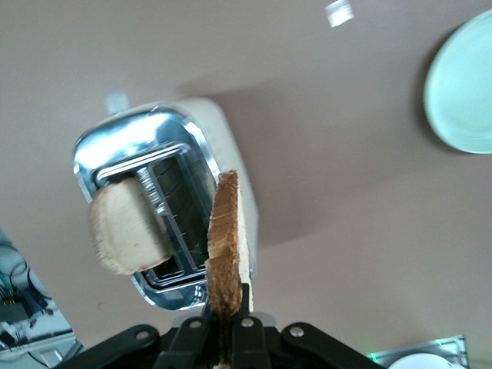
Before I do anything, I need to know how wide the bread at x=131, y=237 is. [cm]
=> 6.9cm.
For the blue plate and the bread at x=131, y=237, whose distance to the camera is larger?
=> The blue plate.
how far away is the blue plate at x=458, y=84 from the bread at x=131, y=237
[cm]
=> 49.2cm.
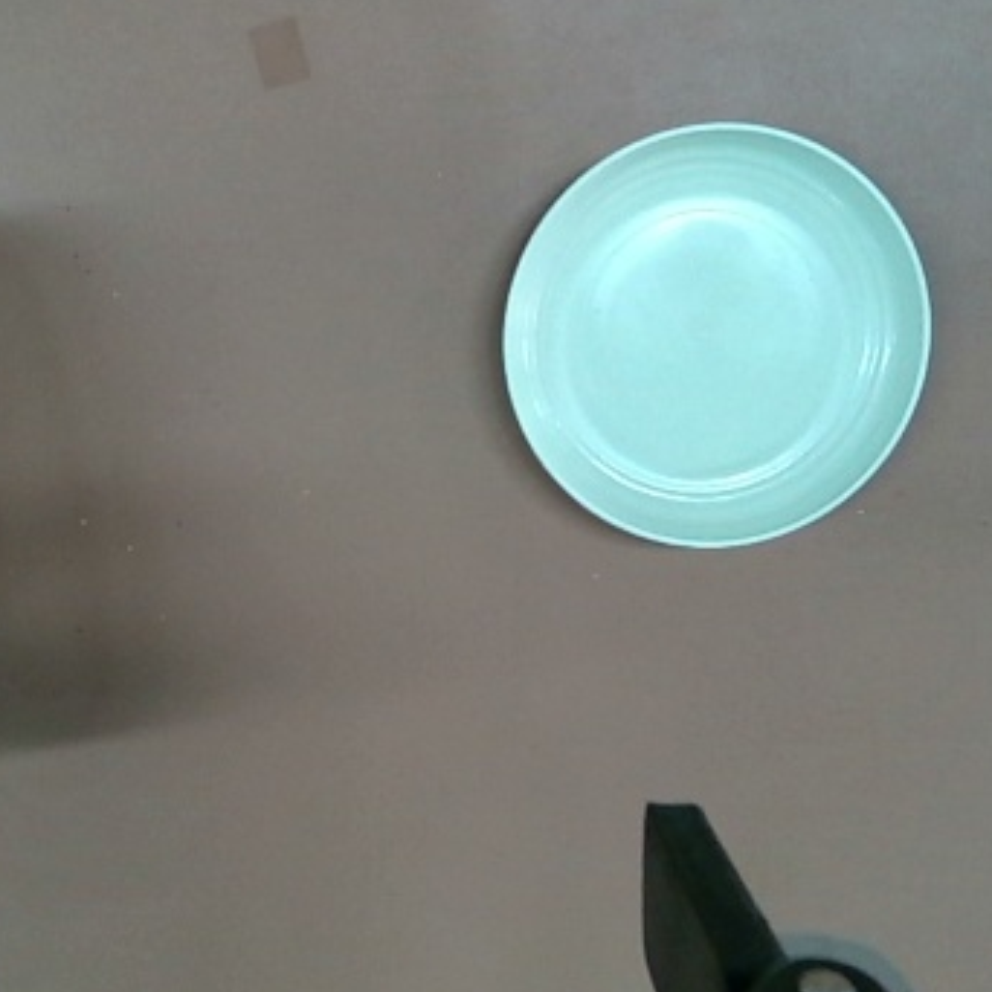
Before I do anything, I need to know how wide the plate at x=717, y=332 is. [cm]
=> 20.0cm.
